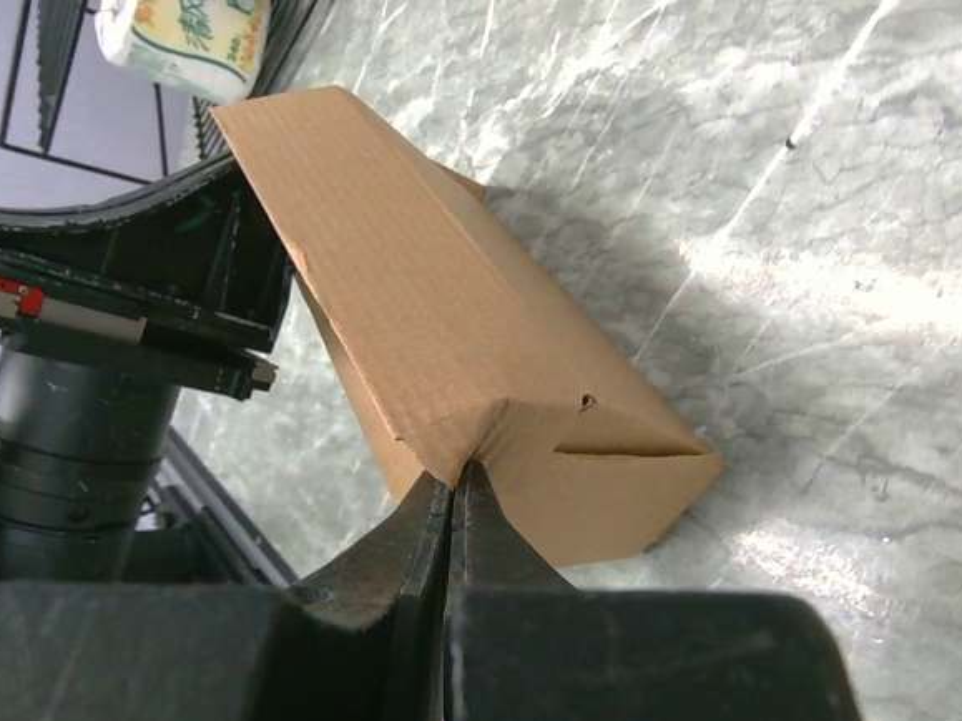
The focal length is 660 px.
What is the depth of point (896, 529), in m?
0.18
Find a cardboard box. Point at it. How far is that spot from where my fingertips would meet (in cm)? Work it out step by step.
Where the fingertips would meet: at (455, 476), depth ≈ 14.9 cm
Cardboard box: at (464, 356), depth ≈ 14.4 cm
Forward = object depth − fingertip depth = 14.4 − 14.9 = -0.5 cm
Right of the fingertips ≈ 0.2 cm
Down from the fingertips ≈ -2.7 cm
Distance = √(forward² + right² + down²) = √((-0.5)² + 0.2² + (-2.7)²) = 2.8 cm
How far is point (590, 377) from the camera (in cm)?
15.9
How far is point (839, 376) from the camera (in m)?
0.19
